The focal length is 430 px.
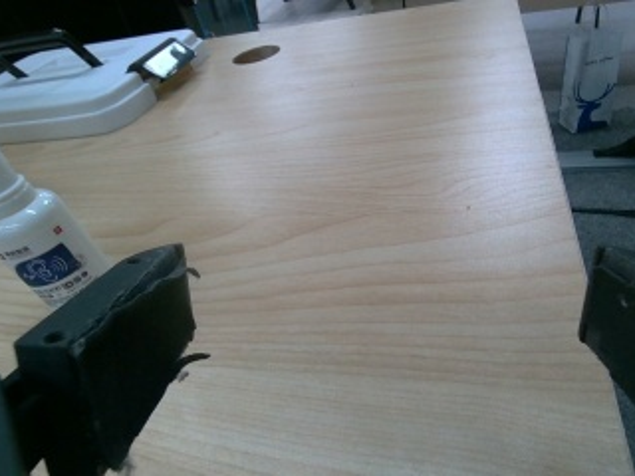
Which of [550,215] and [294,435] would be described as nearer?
[294,435]

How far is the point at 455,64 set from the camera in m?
0.313

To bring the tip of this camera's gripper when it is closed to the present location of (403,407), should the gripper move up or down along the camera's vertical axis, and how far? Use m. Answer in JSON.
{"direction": "down", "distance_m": 0.043}

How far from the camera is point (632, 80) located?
1345 mm

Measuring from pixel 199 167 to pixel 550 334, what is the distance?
226 mm

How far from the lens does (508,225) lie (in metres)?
0.175

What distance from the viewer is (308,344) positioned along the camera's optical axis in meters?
0.155

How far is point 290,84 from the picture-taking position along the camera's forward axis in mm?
359

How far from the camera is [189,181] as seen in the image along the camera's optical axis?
0.273 metres

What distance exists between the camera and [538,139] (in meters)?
0.215

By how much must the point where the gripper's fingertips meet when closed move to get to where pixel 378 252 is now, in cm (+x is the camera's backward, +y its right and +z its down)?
(-7.0, 0.8, -0.2)

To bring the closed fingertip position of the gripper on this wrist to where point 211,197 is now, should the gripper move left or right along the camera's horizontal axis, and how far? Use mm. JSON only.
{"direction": "left", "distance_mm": 77}

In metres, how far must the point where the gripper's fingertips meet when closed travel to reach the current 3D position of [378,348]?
0.046

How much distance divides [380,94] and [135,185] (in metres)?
0.175

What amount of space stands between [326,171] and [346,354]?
121 millimetres

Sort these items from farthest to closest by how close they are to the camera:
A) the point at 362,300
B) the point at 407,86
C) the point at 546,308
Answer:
the point at 407,86, the point at 362,300, the point at 546,308

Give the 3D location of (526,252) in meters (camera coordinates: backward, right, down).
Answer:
(-0.161, 0.081, 0.006)

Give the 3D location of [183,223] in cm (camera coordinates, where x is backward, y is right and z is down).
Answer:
(-23.7, -7.1, -0.8)

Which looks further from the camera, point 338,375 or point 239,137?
point 239,137

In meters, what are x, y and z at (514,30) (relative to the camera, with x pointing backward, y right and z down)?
(-0.338, 0.161, -0.169)

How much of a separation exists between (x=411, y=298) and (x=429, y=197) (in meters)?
0.062

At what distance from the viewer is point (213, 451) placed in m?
0.135

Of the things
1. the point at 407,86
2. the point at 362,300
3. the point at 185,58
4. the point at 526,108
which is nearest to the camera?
the point at 362,300

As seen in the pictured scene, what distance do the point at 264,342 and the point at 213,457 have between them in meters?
0.042

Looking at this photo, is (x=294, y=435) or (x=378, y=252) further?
(x=378, y=252)

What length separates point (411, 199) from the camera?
20.3cm

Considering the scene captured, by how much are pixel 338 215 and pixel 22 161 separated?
0.298 metres
